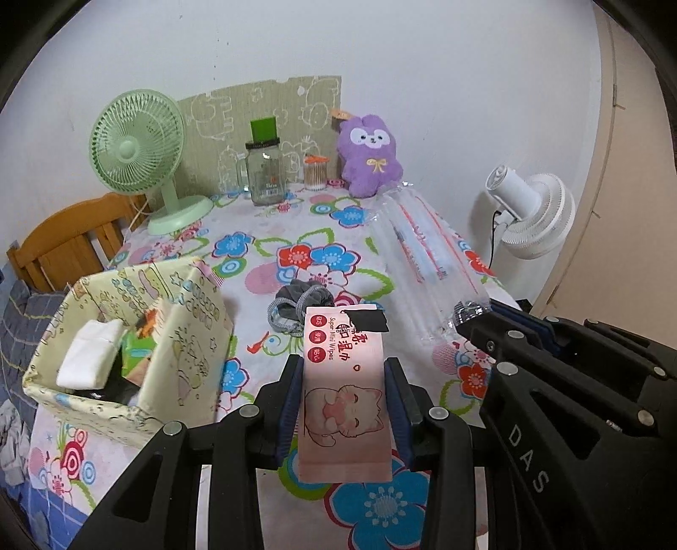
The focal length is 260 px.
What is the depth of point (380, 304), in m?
0.30
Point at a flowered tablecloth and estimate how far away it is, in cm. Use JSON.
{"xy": [296, 237], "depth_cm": 41.3}
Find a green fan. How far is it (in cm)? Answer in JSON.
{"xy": [139, 148], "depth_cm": 29.7}
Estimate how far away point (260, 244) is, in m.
0.40
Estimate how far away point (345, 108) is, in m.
0.52
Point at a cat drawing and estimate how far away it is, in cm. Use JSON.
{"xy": [345, 411], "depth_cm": 10.5}
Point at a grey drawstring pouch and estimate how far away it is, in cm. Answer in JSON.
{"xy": [296, 303], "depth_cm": 25.6}
